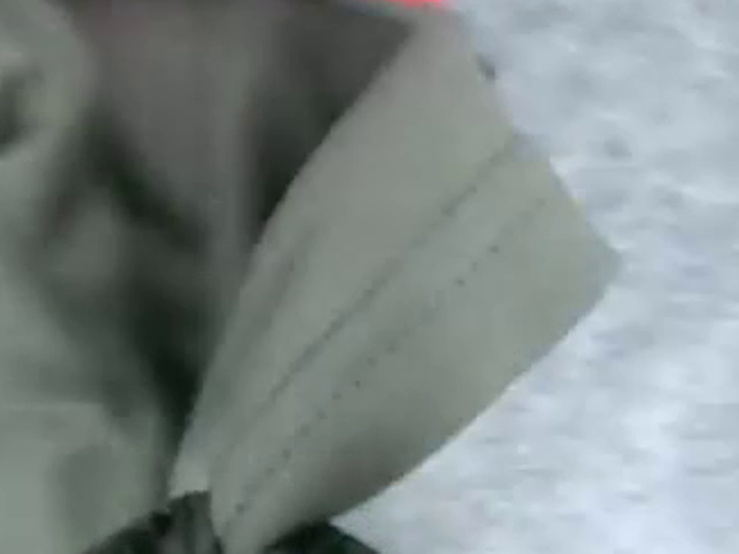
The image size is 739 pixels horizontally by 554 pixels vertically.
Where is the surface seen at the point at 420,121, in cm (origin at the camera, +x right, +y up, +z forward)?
(0.7, 2.0, 13.6)

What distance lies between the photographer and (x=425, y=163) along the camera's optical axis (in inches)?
5.33

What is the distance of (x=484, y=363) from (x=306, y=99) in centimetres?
4.4

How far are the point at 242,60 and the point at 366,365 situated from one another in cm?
4.6

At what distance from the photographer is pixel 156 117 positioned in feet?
0.48

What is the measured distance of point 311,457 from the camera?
0.14 m

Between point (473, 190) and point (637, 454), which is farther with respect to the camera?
point (637, 454)

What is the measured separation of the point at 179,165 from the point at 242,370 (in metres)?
0.03

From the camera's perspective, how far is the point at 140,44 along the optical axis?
145mm

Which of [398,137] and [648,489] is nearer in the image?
[398,137]

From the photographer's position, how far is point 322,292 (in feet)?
0.45

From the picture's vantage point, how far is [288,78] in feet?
0.47

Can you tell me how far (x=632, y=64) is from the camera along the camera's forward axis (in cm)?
15.2

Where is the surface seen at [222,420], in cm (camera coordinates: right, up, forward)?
(-2.1, -2.0, 14.3)

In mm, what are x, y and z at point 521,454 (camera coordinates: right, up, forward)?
(23, -28, 160)

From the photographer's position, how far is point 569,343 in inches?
6.20

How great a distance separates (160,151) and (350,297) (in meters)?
0.04

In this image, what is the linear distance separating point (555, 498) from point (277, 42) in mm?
80

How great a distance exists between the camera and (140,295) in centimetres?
15.0

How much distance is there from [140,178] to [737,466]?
0.325 feet
